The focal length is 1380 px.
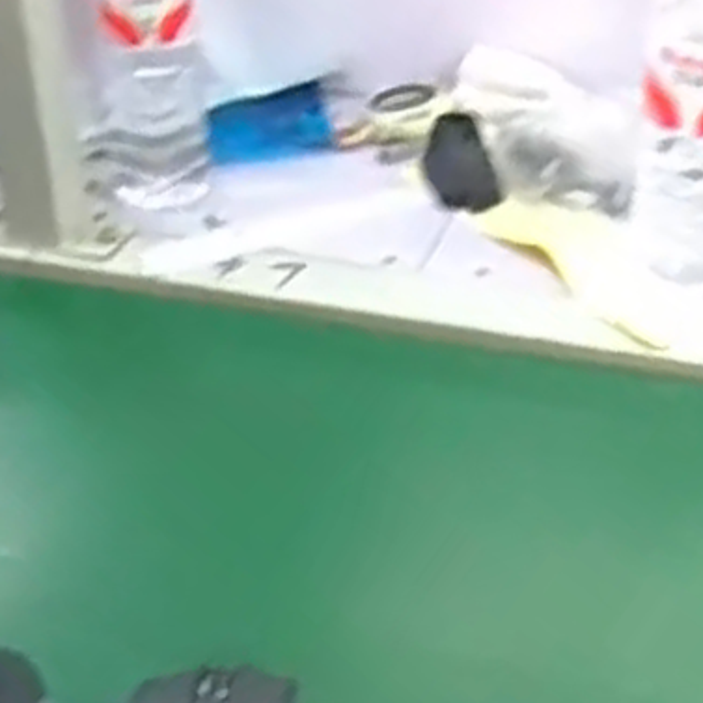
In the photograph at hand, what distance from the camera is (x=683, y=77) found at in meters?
0.662

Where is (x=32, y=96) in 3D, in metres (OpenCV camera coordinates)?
(-0.181, -0.145, 0.784)

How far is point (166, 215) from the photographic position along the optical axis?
850 mm

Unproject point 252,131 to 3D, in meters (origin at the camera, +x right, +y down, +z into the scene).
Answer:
(-0.068, -0.152, 0.952)

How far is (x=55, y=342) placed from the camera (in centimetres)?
70.6

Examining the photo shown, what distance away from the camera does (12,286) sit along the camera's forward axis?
0.769 meters

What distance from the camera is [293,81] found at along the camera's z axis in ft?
3.211

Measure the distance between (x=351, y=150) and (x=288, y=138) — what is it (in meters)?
0.048

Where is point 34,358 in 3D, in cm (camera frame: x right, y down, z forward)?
(-16.0, 0.4, 69.9)

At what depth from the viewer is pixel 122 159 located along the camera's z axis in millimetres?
885

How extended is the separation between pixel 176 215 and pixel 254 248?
70 millimetres

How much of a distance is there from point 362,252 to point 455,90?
7.72 inches

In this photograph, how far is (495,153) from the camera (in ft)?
2.847

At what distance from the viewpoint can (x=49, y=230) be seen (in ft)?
2.697

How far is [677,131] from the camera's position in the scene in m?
0.673
